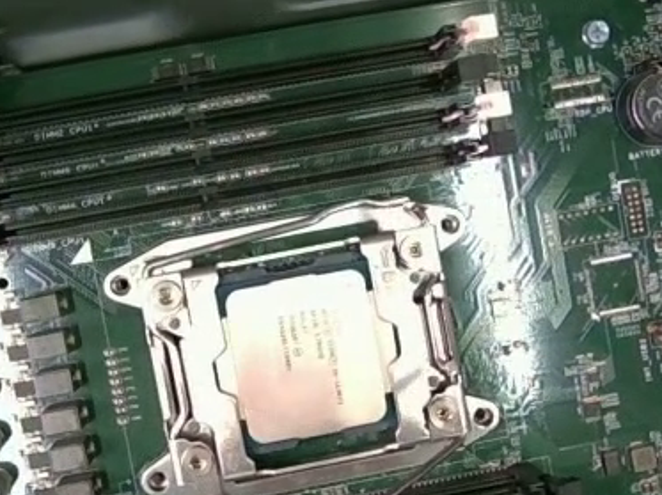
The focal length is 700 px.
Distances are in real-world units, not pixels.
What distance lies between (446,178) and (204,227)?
0.229ft

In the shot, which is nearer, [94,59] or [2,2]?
[2,2]

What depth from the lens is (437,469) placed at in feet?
0.667

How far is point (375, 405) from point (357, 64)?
0.310 feet

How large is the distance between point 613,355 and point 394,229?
7.5 cm

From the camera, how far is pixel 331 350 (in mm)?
191

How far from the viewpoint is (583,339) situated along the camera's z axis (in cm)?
20.9

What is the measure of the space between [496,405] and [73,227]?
13.0 cm

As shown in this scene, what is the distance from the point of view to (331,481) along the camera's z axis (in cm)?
19.8

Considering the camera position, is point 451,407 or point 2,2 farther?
point 451,407

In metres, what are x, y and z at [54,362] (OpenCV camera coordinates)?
(-0.076, 0.032, 0.188)

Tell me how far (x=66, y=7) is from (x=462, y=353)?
0.140 m

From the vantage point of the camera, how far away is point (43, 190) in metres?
0.188

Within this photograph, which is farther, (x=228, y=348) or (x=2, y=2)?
(x=228, y=348)

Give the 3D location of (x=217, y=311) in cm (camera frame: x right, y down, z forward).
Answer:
(-3.1, 1.7, 19.0)

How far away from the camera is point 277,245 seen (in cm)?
19.5

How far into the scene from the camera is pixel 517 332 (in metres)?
0.206

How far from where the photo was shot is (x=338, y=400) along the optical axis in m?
0.192

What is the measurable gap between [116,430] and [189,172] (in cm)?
7.5

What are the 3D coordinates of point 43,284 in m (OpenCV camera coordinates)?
(-0.080, 0.010, 0.189)

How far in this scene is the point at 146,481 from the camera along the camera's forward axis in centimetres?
19.2
